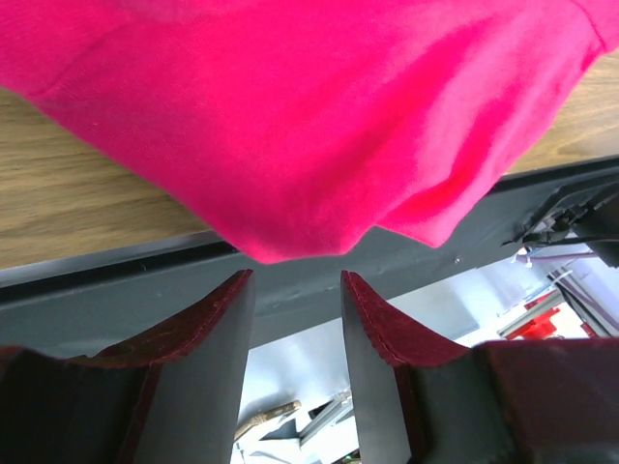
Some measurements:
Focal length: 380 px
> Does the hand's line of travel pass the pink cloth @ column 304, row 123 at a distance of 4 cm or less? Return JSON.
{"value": false}
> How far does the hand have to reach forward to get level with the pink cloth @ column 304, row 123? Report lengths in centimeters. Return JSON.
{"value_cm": 2.2}
